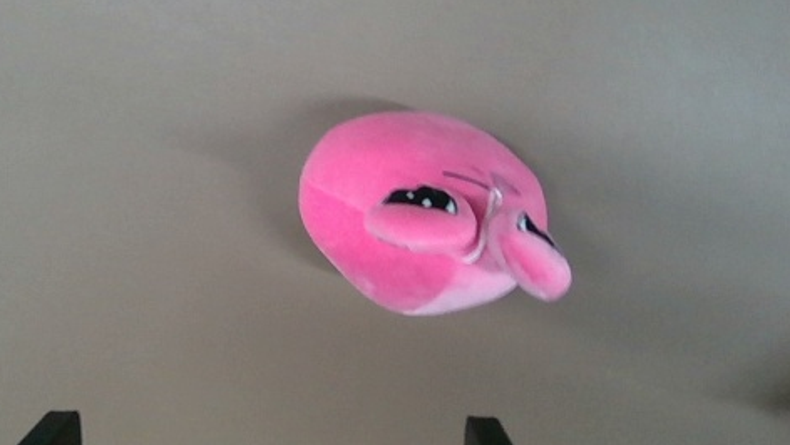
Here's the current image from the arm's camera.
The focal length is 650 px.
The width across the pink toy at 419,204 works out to 7in.
